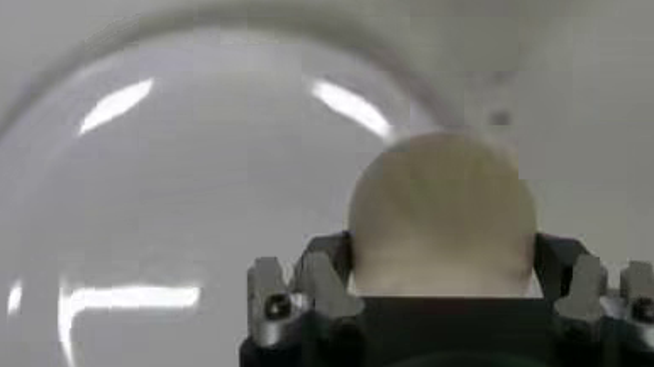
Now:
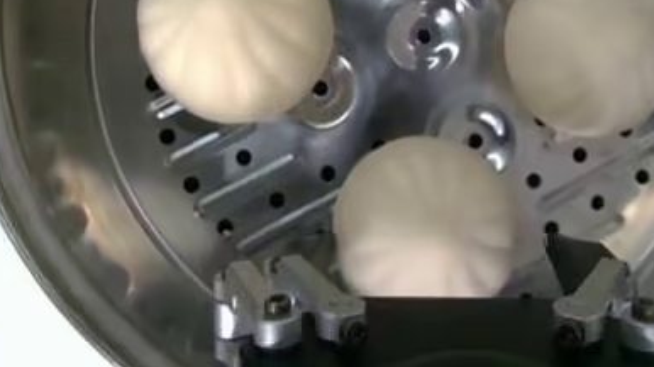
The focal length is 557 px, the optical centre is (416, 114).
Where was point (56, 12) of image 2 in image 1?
out of view
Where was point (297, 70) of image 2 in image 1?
out of view
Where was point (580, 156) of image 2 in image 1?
out of view
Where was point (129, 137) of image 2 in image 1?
out of view
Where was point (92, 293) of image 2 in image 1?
out of view
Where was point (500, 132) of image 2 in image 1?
out of view
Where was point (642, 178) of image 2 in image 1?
out of view
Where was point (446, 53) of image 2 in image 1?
out of view
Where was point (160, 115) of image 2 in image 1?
out of view
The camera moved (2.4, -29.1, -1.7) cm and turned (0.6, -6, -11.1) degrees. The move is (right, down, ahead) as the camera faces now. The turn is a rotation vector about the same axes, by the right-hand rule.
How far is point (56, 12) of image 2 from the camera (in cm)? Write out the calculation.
In image 1: out of view, so can't triangulate
Depth ~ 21.2 cm
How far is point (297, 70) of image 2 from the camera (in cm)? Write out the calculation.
In image 1: out of view, so can't triangulate
Depth ~ 20.9 cm
